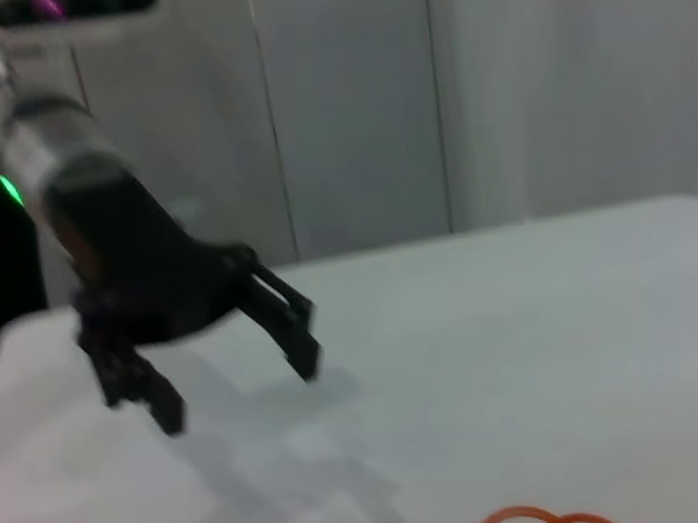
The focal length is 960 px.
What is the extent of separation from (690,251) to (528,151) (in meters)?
0.805

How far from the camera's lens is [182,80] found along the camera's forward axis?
181.2 cm

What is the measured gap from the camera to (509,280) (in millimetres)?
739

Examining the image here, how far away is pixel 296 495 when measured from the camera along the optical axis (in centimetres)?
51.0

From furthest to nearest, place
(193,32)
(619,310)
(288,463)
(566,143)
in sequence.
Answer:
(193,32) > (566,143) > (619,310) > (288,463)

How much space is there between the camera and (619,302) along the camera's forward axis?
68.1 centimetres

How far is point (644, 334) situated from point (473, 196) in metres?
1.243

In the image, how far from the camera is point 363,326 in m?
0.687

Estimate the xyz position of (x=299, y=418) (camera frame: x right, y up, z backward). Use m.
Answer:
(-0.030, -0.095, -0.581)

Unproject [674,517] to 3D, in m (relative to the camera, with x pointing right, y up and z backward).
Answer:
(0.158, -0.125, -0.457)

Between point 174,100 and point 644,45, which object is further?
point 174,100

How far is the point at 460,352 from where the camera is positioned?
636 millimetres

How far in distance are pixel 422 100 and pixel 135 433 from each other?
1.437m

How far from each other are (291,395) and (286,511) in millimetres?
120

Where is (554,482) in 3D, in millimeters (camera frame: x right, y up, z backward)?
(107, -116, -494)

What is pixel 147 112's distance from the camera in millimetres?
1818

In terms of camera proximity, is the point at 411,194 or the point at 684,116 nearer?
the point at 684,116

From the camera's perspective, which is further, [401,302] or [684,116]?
[684,116]

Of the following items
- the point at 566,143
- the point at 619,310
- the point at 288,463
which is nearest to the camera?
the point at 288,463

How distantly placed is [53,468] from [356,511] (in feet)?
0.614

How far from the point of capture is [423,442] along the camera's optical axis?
542 mm

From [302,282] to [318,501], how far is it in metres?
0.295

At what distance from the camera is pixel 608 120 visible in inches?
49.50
